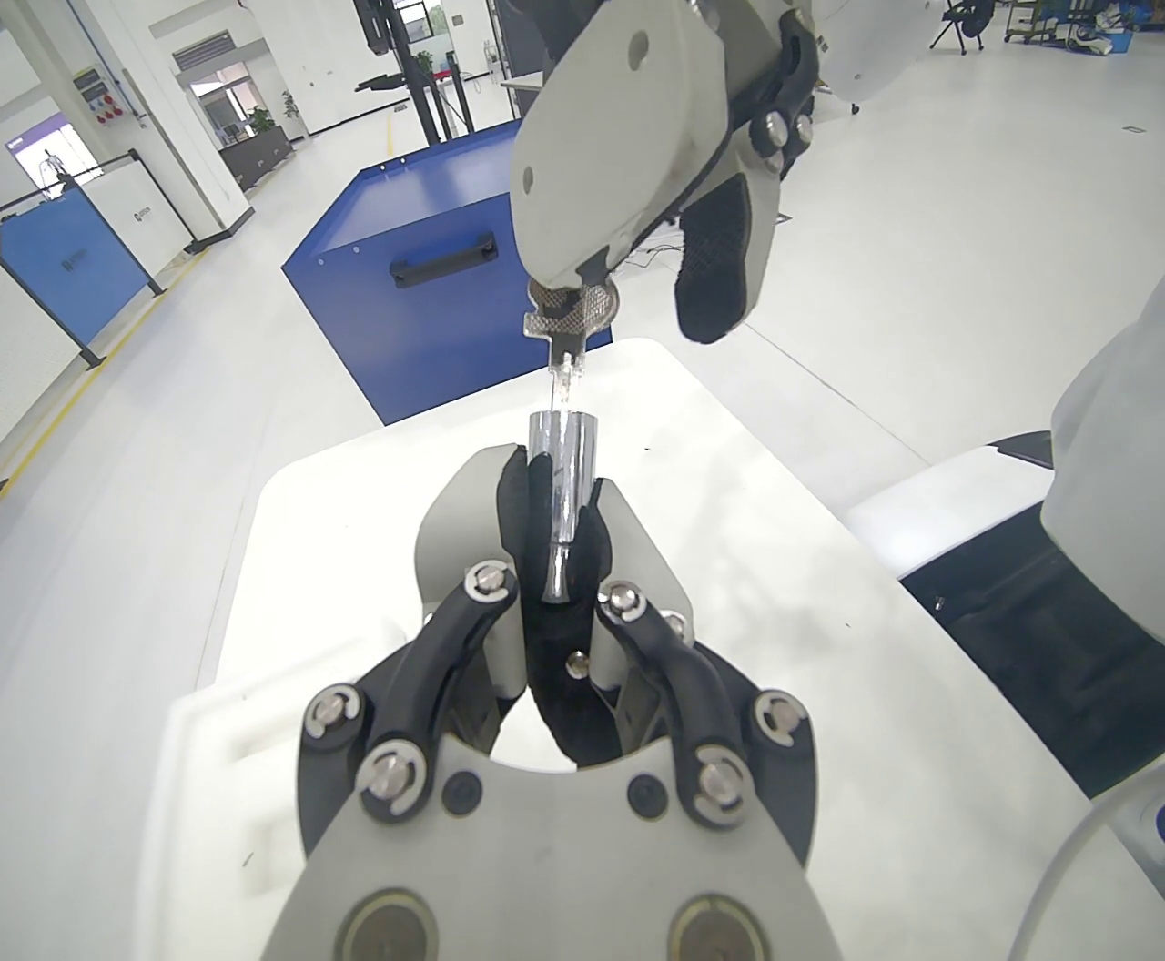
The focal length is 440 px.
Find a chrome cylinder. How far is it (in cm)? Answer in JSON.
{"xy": [568, 435], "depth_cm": 12.3}
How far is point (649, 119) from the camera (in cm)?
7.9
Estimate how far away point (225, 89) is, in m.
4.793
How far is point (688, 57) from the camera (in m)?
0.072
